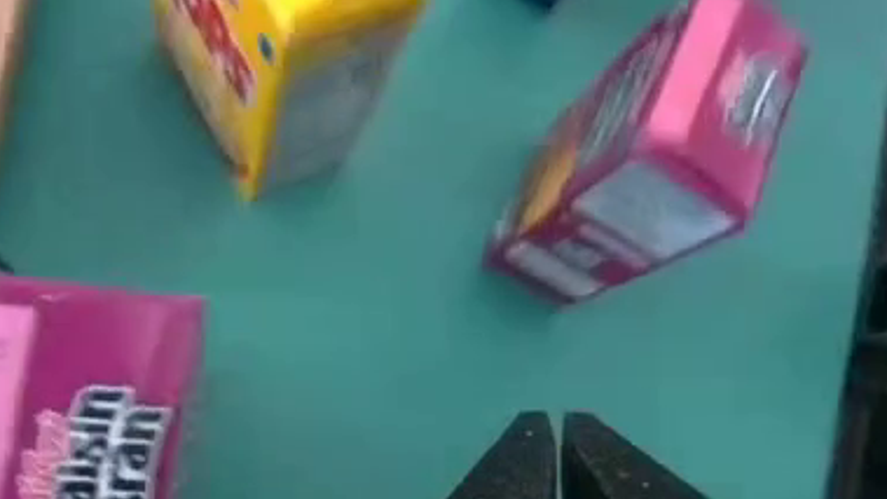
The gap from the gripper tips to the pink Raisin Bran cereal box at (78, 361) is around 3.8 inches.
